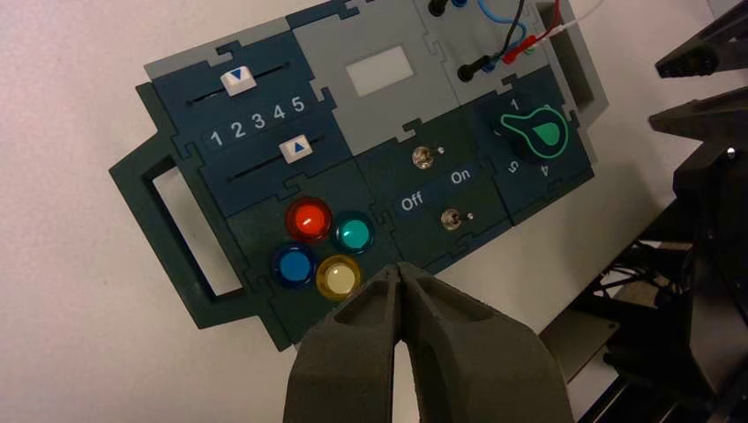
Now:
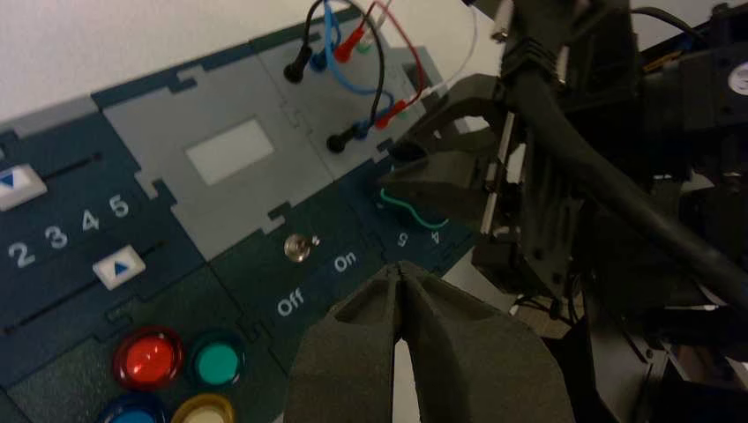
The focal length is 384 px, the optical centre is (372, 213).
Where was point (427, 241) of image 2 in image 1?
[536, 172]
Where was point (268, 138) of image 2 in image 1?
[409, 63]
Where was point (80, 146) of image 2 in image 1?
[276, 56]
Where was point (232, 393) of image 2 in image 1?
[360, 259]
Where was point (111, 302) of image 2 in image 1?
[288, 173]
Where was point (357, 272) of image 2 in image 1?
[469, 187]
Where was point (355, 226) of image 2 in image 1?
[472, 147]
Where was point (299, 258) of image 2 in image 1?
[423, 166]
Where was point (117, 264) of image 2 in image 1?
[297, 144]
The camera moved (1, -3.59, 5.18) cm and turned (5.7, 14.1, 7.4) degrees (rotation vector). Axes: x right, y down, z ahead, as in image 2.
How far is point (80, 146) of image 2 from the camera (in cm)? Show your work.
Match in image 1: (276, 56)
Lens distortion: small
With the camera's turn undone = (276, 56) rotated by (-5.7, -14.1, -7.4) degrees = (153, 106)
Parallax in x = 153 - 80 = 73 px
Pixels from centre = 153 - 372 = -219 px
Depth = (focal length · move right - pixels from centre · move ahead) / parallax = (384 · 1 - (-219) · 5.18) / 73 = (384 - (-1134.42)) / 73 = 1518.42 / 73 = 20.8 cm
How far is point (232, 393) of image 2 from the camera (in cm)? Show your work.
Match in image 1: (360, 259)
Lens distortion: small
With the camera's turn undone = (360, 259) rotated by (-5.7, -14.1, -7.4) degrees = (271, 309)
Parallax in y = 309 - 393 = -84 px
Pixels from centre = 309 - 213 = 96 px
Depth = (focal length · move down - pixels from centre · move ahead) / parallax = (384 · (-3.59) - 96 · 5.18) / (-84) = (-1378.56 - 497.28) / (-84) = -1875.84 / (-84) = 22.3 cm
